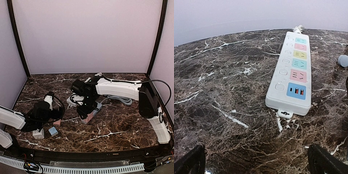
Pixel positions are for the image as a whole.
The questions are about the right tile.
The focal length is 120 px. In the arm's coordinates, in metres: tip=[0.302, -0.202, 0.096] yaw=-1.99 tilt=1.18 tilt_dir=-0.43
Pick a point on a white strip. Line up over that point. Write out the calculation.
White strip: pixel (291, 76)
Where the gripper would land: (256, 166)
Error right in the picture ≈ 0.068 m
Error up in the picture ≈ 0.155 m
Picture right, in the arm's axes = (cos(yaw), sin(yaw)) = (cos(-1.99), sin(-1.99)) = (-0.407, -0.913)
Picture up, in the arm's axes = (-sin(yaw), cos(yaw)) = (0.913, -0.407)
Move = error right · picture right + error up · picture up = 0.068 · (-0.407, -0.913) + 0.155 · (0.913, -0.407) = (0.114, -0.125) m
Goal = tip + move = (0.302, -0.202) + (0.114, -0.125) = (0.416, -0.327) m
Distance to move = √(0.114² + (-0.125)²) = 0.169 m
Lined up already (within 0.02 m)? 0.169 ≥ 0.02, so no
